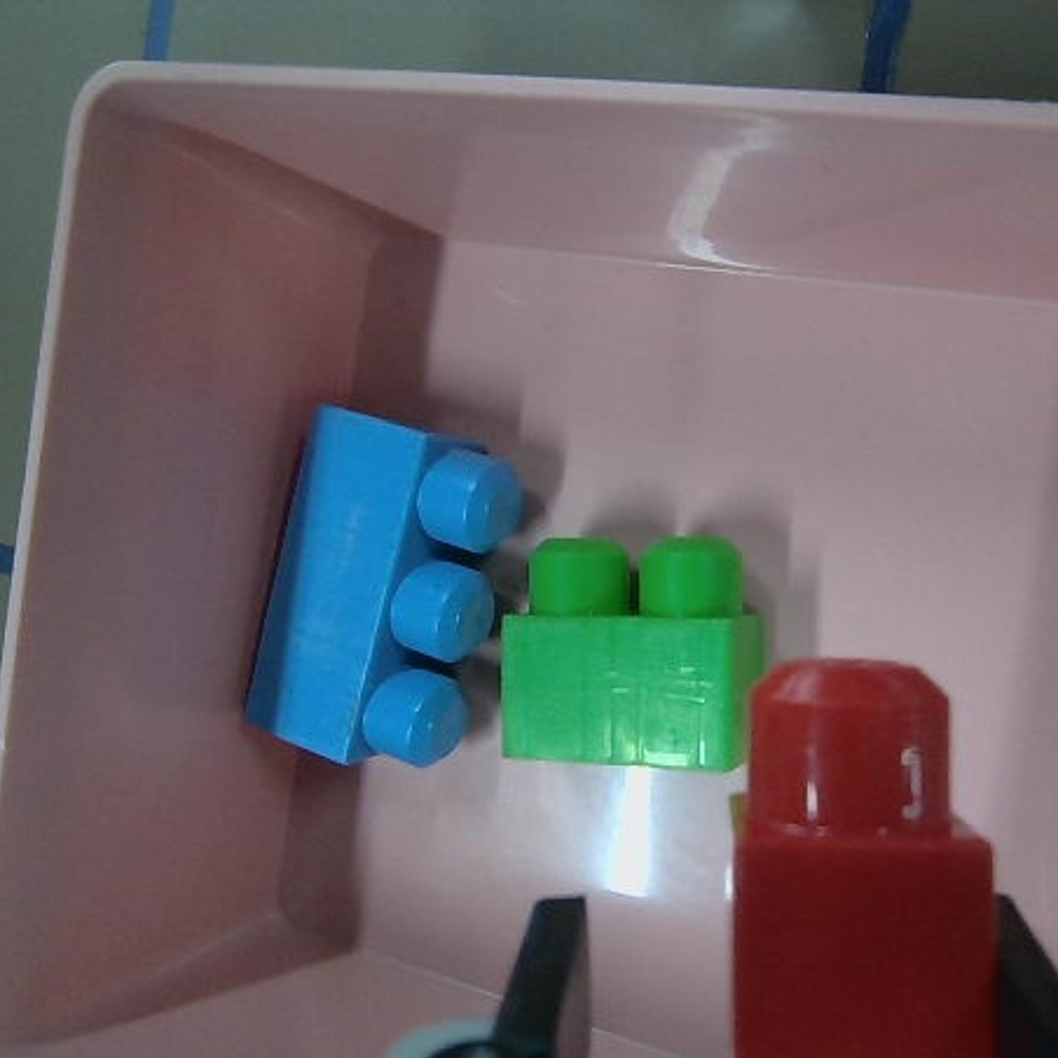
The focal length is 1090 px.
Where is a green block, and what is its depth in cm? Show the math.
Pixel: (605, 689)
Opposite edges: (504, 654), (764, 654)
Size in the image = 764 − 504 = 260 px
Actual size ≈ 6.8 cm
Depth = focal length × actual size / size in the image = 1090 × 6.8 / 260 = 28.5 cm
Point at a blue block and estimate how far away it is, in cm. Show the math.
Pixel: (382, 602)
Opposite edges: (341, 762), (425, 433)
Size in the image = √((425 − 341)² + (762 − 433)²) = 340 px
Actual size ≈ 9.5 cm
Depth = focal length × actual size / size in the image = 1090 × 9.5 / 340 = 30.5 cm
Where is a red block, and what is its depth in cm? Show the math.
Pixel: (864, 923)
Opposite edges: (736, 891), (991, 891)
Size in the image = 991 − 736 = 255 px
Actual size ≈ 3.2 cm
Depth = focal length × actual size / size in the image = 1090 × 3.2 / 255 = 13.7 cm
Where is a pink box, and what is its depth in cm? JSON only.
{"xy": [1047, 396], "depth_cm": 27.5}
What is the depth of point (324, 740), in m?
0.306
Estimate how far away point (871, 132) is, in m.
0.191
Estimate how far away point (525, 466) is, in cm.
32.2
